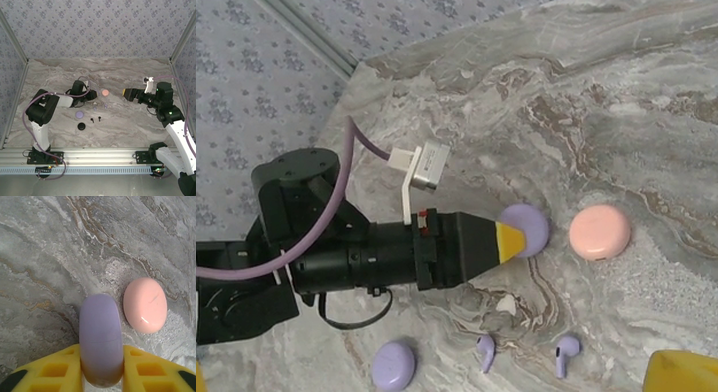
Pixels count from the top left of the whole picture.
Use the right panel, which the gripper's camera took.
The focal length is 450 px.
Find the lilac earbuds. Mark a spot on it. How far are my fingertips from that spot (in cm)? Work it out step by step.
Where the fingertips would meet: pixel (425, 376), depth ≈ 9.3 cm
Lilac earbuds: pixel (485, 352), depth ≈ 39.6 cm
Ahead = object depth - fingertip depth = 39.6 - 9.3 = 30.3 cm
Right of the fingertips ≈ 5.7 cm
Down from the fingertips ≈ 9.4 cm
Distance = √(ahead² + right² + down²) = √(30.3² + 5.7² + 9.4²) = 32.2 cm
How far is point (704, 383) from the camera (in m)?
0.07
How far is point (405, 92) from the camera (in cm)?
73.2
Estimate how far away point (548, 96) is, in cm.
50.9
